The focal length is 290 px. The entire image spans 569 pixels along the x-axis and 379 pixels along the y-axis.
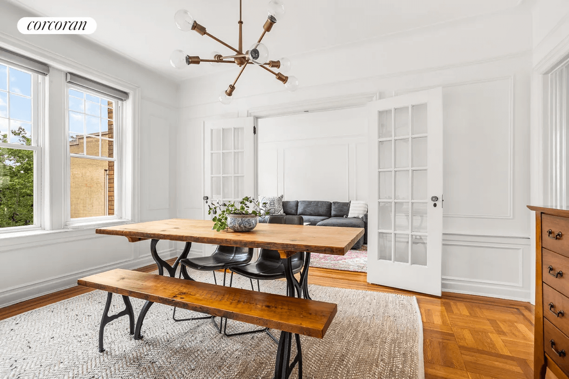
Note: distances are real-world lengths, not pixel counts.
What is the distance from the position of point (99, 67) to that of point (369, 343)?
4043 millimetres

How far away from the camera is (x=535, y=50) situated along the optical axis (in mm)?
2652

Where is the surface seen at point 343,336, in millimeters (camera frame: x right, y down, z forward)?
(431, 1070, 2078)

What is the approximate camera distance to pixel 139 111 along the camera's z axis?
3.94m

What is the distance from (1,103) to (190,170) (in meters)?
2.22

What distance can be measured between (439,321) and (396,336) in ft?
1.73

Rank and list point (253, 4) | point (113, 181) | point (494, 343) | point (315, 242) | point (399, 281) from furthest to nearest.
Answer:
point (113, 181), point (399, 281), point (253, 4), point (494, 343), point (315, 242)

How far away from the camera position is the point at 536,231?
1.57 metres

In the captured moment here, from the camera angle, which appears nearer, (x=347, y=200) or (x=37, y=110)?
(x=37, y=110)

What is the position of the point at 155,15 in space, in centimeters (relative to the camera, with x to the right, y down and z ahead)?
(-126, -171, 280)

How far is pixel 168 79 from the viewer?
4398 mm

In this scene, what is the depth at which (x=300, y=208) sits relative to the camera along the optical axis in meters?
6.91

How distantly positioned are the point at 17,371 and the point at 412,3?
3.99m

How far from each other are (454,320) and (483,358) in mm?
556

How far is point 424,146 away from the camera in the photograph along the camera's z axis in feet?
9.84

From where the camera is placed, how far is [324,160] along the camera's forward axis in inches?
276

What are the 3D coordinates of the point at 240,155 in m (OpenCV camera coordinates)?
(-0.63, -0.49, 4.07)

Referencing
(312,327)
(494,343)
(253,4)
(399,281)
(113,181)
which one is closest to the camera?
(312,327)

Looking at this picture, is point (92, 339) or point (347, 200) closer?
point (92, 339)

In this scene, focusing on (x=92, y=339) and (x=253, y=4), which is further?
(x=253, y=4)

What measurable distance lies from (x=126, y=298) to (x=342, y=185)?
217 inches

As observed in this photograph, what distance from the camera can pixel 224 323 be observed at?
89.3 inches

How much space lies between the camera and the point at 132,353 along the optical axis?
6.10 ft
